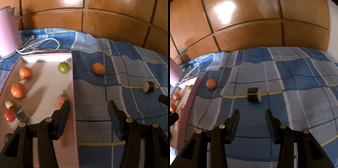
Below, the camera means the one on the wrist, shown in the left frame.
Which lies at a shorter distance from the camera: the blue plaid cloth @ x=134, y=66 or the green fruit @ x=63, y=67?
the green fruit
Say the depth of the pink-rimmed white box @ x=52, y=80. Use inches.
9.1 inches
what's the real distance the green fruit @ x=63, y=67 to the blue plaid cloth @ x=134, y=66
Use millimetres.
257 millimetres
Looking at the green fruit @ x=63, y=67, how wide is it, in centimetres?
3.2 centimetres
